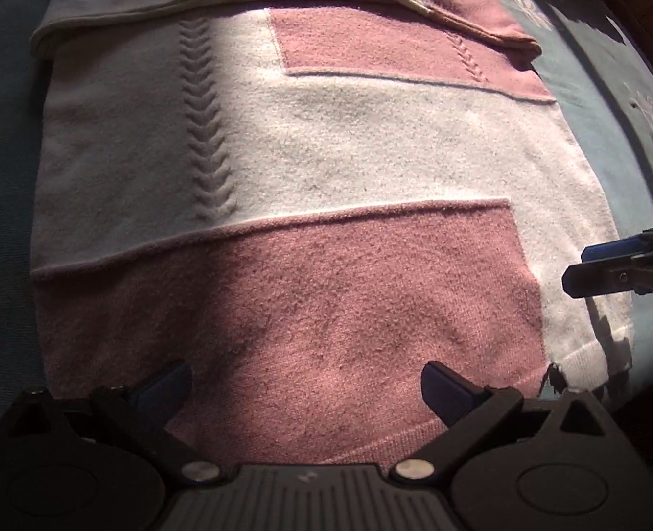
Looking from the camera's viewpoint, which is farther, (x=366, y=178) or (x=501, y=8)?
(x=501, y=8)

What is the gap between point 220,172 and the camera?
0.190 meters

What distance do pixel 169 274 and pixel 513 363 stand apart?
213 mm

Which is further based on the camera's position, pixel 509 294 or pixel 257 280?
pixel 509 294

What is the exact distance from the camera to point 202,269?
175 mm

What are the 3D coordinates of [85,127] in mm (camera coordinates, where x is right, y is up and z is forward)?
(-143, 85, 173)

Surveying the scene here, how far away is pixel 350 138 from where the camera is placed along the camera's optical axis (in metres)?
0.217

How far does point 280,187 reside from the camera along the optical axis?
197 mm

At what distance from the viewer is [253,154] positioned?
7.79 inches

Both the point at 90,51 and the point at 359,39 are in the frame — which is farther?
the point at 359,39

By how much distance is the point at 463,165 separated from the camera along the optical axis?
9.26 inches

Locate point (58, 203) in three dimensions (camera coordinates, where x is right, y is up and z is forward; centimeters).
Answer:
(-14.7, 3.6, 16.0)

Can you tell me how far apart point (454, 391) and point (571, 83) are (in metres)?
0.470

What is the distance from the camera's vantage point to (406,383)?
18.9 cm

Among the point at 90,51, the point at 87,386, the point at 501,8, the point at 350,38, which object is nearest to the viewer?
the point at 87,386

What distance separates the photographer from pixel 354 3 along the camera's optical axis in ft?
0.823

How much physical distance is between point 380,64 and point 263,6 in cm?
10.3

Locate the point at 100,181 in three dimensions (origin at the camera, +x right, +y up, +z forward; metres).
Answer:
(-0.124, 0.048, 0.170)

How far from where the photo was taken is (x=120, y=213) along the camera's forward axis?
0.170m

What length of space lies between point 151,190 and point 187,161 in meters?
0.026

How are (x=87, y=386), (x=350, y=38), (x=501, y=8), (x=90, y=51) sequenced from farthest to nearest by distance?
(x=501, y=8), (x=350, y=38), (x=90, y=51), (x=87, y=386)

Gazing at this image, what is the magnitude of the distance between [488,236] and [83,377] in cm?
25.3

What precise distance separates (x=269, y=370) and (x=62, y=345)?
0.110m
